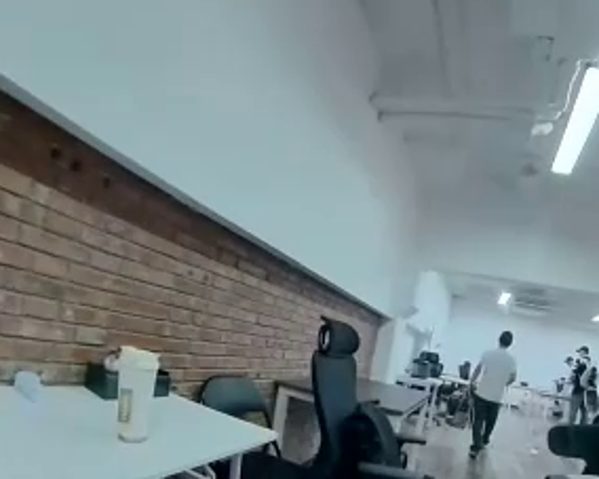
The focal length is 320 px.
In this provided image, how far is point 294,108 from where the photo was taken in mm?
1589

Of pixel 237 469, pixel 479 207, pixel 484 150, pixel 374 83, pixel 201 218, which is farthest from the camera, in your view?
pixel 479 207

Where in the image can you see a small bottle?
(136, 393)

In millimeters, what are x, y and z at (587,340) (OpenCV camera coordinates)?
(4021, 1287, 3113)

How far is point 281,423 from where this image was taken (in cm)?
169.3

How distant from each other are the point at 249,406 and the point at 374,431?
0.635 metres

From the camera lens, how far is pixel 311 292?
6.916ft

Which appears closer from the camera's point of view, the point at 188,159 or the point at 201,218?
the point at 188,159

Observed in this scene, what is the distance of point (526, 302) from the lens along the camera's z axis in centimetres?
378.0

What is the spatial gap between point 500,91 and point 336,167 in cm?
140.8

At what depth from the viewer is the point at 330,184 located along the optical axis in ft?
6.370

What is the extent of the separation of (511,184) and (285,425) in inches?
123.68

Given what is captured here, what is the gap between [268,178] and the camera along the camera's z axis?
1.497 m

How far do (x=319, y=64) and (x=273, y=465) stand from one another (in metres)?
1.957

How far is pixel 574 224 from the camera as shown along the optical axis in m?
2.625

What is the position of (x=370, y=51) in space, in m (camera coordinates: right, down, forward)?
(0.384, -1.310, 2.161)

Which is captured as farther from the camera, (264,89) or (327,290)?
(327,290)

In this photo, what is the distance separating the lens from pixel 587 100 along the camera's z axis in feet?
4.703
